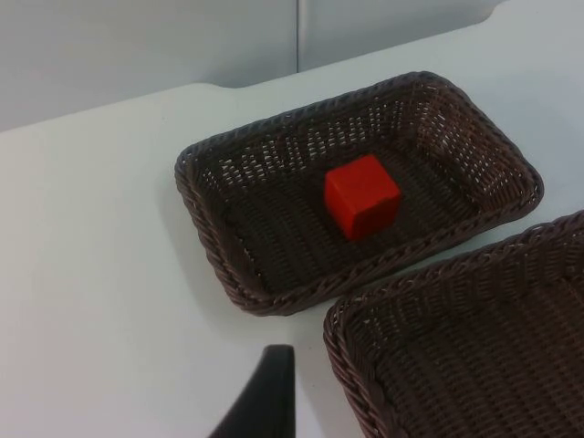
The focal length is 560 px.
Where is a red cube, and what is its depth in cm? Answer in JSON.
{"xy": [361, 193], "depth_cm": 48.3}
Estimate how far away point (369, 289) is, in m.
0.436
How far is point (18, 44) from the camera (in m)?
0.550
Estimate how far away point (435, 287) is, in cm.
44.8
